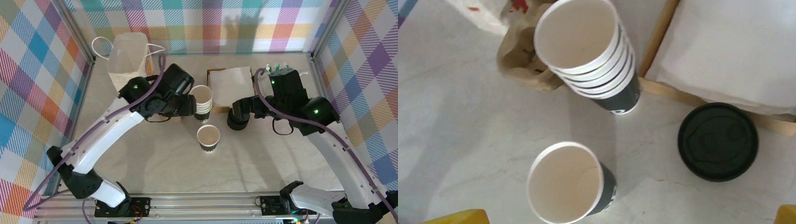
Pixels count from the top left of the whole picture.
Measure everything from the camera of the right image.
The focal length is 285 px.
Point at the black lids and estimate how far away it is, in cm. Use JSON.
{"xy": [718, 141], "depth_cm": 30.9}
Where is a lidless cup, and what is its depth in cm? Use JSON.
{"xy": [566, 183], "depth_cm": 38.5}
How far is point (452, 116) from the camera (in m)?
0.51
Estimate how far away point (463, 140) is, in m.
0.49
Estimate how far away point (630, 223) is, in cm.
38.0
